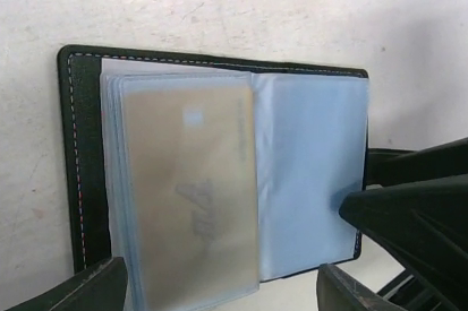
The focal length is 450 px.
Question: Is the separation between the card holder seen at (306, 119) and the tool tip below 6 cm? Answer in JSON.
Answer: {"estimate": false}

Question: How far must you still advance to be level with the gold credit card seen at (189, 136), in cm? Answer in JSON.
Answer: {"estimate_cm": 5.0}

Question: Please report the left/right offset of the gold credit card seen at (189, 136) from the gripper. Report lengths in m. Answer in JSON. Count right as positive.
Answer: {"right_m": -0.013}

